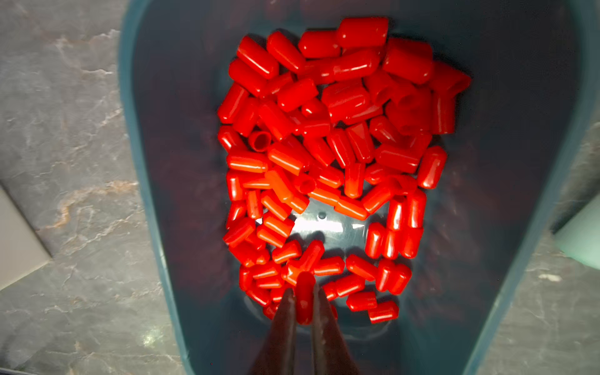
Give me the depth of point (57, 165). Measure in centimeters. 18.4 cm
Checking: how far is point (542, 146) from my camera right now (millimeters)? 74 mm
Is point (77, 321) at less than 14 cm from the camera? no
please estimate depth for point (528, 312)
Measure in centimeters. 16.4 cm
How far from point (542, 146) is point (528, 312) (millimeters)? 167 mm
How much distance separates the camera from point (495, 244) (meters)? 0.092 m
